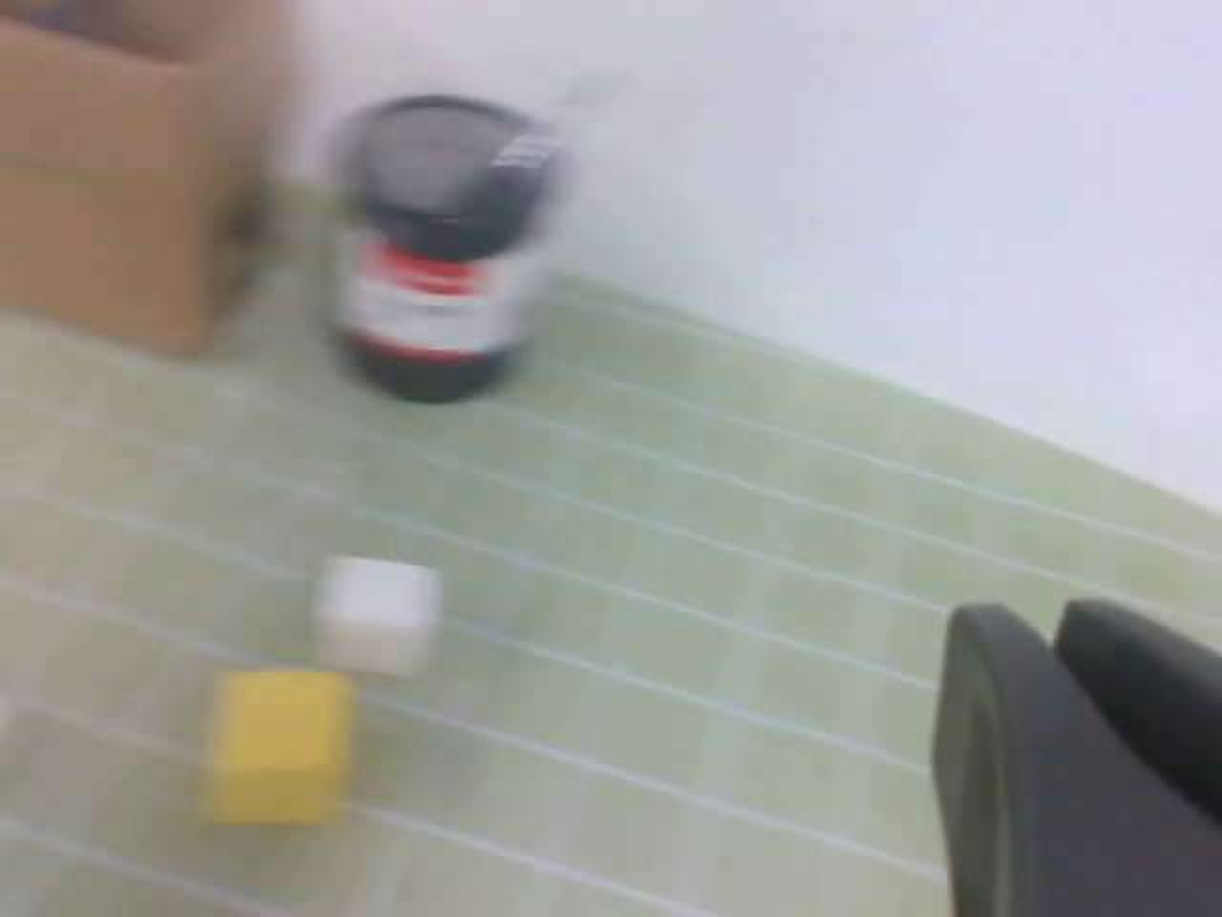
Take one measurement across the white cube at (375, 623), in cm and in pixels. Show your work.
Real size ~ 4.0 cm
Endpoints: (369, 670), (384, 560)
Size in the image = sqrt((384 - 369)**2 + (670 - 560)**2) = 111 px
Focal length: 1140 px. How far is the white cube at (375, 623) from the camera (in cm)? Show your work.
Depth = focal length * real size / size in the image = 1140 * 4.0 / 111 = 41.1 cm
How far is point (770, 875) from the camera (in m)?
0.377
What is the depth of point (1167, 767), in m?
0.084
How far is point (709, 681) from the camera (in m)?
0.429
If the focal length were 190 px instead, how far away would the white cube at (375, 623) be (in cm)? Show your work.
Depth = focal length * real size / size in the image = 190 * 4.0 / 111 = 6.8 cm
